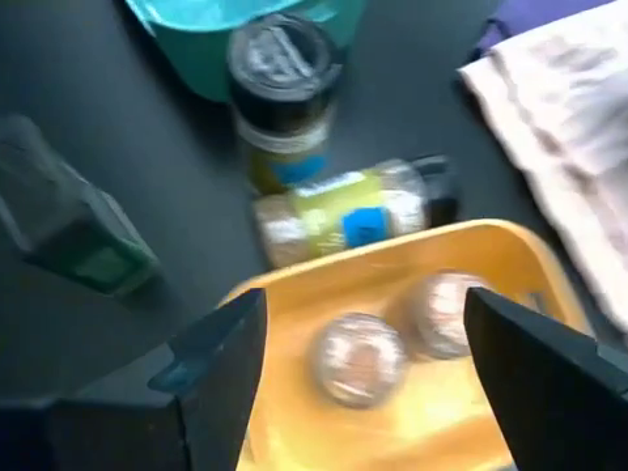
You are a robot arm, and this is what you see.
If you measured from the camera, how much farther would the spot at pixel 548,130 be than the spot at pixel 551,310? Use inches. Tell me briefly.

3.3 in.

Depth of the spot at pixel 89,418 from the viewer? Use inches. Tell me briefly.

Close to 1.7 in.

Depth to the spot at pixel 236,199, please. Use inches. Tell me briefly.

Roughly 10.1 in.

